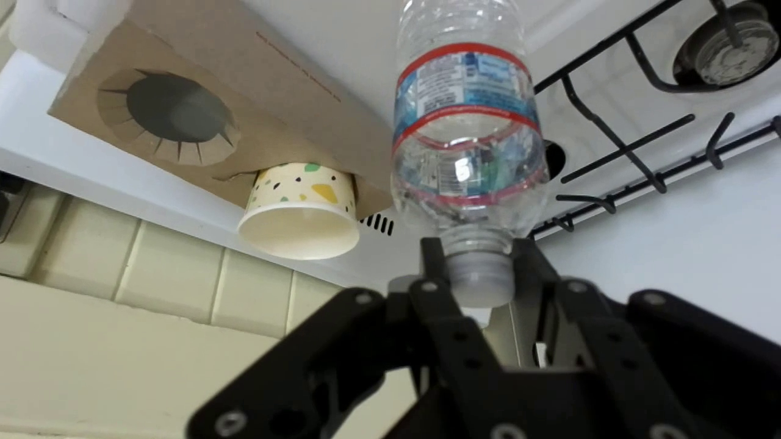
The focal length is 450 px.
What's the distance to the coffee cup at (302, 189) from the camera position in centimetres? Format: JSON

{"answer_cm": 30.8}

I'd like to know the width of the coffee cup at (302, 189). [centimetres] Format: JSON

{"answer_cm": 7.8}

